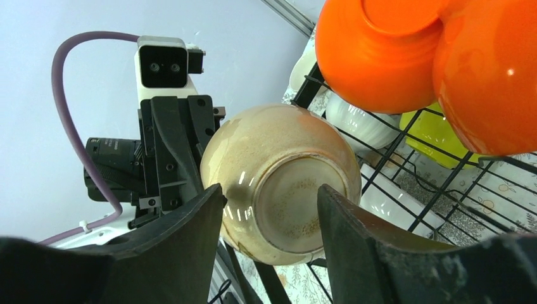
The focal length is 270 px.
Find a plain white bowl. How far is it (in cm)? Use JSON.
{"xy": [347, 117], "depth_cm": 38.2}
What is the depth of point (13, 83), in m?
0.548
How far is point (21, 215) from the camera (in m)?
0.596
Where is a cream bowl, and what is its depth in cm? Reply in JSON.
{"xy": [277, 153], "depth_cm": 15.4}
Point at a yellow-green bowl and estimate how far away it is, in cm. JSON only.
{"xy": [431, 129], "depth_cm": 29.3}
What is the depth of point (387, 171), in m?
0.427
